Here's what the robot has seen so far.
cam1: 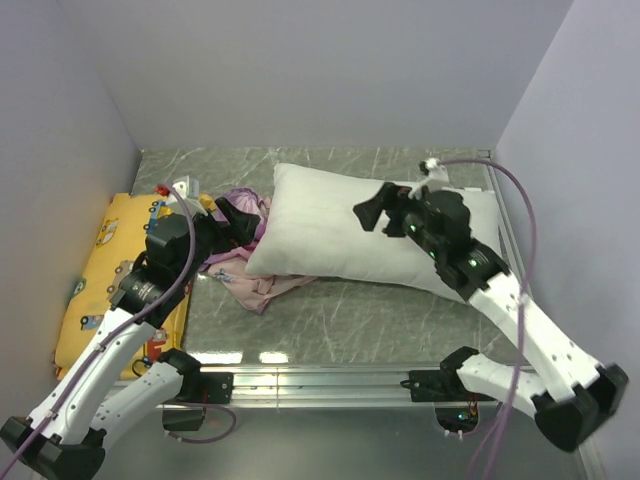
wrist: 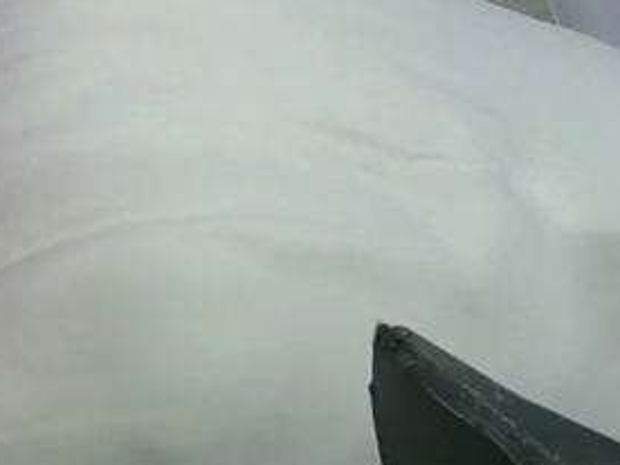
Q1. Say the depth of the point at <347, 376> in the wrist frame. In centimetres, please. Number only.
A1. 30.6

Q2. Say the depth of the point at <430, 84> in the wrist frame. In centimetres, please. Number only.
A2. 35.6

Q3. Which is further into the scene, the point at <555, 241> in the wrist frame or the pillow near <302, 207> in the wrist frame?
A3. point at <555, 241> in the wrist frame

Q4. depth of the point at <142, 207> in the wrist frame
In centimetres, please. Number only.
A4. 26.8

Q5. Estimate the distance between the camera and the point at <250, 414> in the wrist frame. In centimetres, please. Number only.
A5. 28.3

